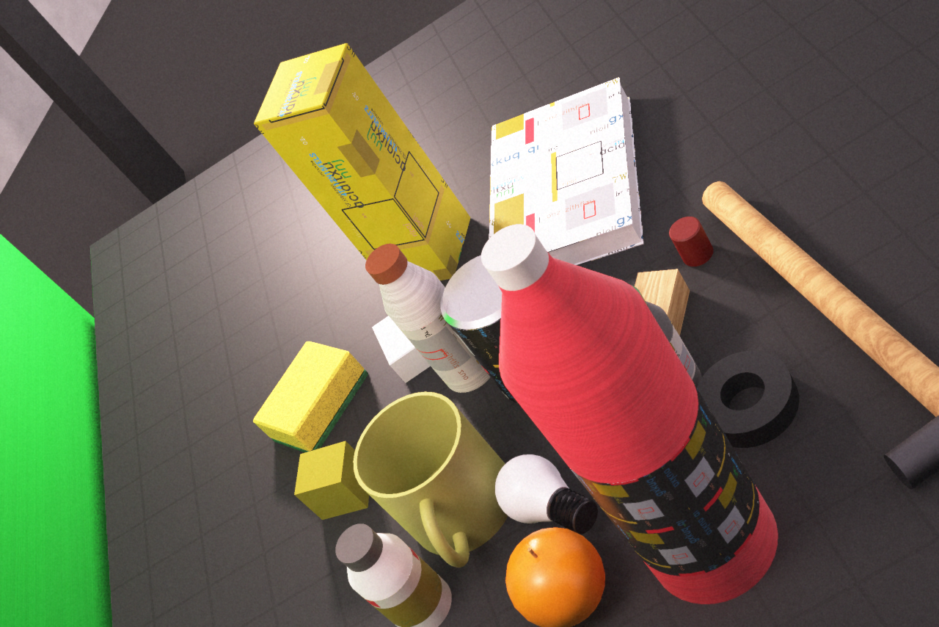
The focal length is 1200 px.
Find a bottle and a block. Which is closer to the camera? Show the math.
Bottle: at (393, 578), depth ≈ 81.9 cm
Block: at (330, 481), depth ≈ 94.6 cm
Depths: 81.9 < 94.6
Answer: bottle
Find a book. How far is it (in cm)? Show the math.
Position in the image: (570, 175)
Opposite edges: (490, 181), (636, 167)
Size in pixels = √((636 − 490)² + (181 − 167)²) = 147 px
Physical size ≈ 13.8 cm
Depth = focal length × physical size / size in pixels = 1200 × 13.8 / 147 = 112.7 cm
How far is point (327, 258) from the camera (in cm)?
120.2
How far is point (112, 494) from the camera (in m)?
1.134
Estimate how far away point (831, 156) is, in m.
0.963
